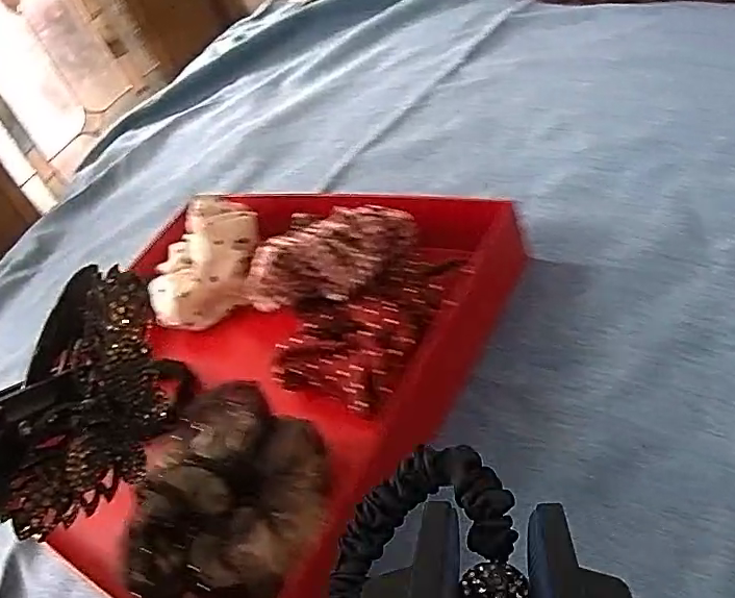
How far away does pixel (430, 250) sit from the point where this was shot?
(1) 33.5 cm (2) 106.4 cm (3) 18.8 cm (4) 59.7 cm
(1) 33.5 cm
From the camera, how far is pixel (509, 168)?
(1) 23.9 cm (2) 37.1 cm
(2) 37.1 cm
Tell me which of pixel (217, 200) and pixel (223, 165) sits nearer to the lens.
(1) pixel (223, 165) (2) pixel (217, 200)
(2) pixel (217, 200)
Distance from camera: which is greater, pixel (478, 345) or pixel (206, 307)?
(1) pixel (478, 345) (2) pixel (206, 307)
(2) pixel (206, 307)
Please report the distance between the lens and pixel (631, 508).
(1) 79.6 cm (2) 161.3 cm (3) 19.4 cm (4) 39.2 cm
(3) 19.4 cm
